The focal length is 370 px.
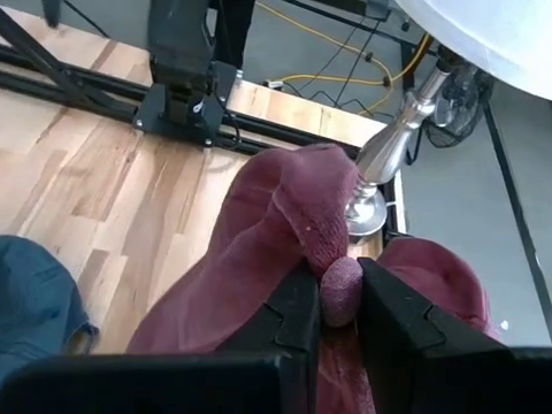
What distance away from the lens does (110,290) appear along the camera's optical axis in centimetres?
46.7

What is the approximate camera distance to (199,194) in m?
0.574

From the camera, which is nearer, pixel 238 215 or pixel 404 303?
pixel 404 303

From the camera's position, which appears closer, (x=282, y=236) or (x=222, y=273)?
(x=282, y=236)

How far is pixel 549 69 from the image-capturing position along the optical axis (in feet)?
0.806

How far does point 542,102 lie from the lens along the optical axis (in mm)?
2844

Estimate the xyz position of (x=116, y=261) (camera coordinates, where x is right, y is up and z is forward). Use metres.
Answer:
(-0.201, -0.070, 0.488)

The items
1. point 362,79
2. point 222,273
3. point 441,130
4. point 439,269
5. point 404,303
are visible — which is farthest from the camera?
point 362,79

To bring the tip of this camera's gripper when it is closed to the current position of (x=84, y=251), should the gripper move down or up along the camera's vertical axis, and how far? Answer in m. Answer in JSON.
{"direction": "down", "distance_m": 0.037}

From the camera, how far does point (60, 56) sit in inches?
25.85

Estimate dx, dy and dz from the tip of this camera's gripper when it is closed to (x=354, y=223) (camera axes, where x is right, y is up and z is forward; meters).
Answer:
(0.103, -0.007, 0.458)

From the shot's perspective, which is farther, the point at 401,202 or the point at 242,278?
the point at 401,202

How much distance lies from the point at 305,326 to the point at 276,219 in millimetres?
55

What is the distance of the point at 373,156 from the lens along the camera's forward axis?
0.493 m

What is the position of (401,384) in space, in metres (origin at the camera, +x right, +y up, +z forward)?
(0.022, -0.031, 0.064)

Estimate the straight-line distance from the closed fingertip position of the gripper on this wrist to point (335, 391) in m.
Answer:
0.032

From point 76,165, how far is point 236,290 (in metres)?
0.506

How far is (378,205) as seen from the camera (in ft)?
1.944

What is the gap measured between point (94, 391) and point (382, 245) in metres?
0.589

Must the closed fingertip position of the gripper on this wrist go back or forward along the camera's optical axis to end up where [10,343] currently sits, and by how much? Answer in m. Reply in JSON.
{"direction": "forward", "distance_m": 0.246}

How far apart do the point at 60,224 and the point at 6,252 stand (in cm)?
9.4

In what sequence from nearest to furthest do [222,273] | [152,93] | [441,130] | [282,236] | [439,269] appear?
[282,236] → [222,273] → [439,269] → [152,93] → [441,130]

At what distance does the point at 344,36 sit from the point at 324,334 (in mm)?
2863

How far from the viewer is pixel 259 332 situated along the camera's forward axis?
0.208 ft

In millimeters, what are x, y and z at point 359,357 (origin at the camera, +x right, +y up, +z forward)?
(21, -37, 91)

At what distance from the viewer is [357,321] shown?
9.1cm

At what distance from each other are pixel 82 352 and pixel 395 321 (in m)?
0.446
